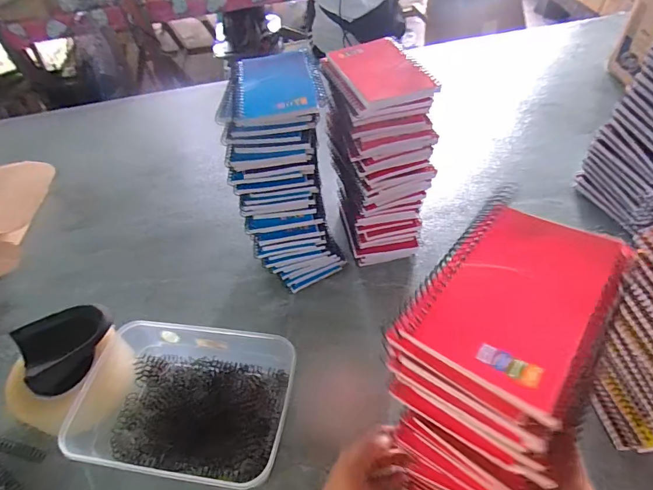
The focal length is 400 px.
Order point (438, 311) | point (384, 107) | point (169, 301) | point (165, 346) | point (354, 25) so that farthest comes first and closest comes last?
1. point (354, 25)
2. point (169, 301)
3. point (165, 346)
4. point (384, 107)
5. point (438, 311)

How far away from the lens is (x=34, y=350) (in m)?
0.496

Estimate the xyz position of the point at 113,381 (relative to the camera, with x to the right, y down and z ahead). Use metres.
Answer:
(-0.264, 0.170, 0.497)

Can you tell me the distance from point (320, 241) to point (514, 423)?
1.267 ft

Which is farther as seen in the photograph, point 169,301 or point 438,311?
point 169,301

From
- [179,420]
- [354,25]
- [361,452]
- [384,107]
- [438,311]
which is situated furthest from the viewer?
[354,25]

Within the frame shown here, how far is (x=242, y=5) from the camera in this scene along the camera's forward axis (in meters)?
2.030

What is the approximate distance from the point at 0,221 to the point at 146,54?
165.3cm

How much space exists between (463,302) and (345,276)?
37.6 cm

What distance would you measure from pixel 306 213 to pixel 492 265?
299 millimetres

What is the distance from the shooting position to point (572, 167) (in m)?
0.728

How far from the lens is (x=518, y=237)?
0.265 metres

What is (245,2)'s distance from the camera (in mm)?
2037

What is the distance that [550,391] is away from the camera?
0.632 ft

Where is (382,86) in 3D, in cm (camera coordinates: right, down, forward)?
(5.9, -16.6, 42.0)

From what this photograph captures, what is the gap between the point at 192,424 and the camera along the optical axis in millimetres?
467

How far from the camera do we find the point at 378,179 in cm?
48.8

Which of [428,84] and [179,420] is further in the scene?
[179,420]

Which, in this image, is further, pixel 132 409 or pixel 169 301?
pixel 169 301

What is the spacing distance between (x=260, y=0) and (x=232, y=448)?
85.62 inches

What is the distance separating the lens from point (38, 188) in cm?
80.6

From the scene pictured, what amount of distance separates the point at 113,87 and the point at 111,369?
1568 mm

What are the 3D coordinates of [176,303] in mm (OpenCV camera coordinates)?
(-221, 86, 587)
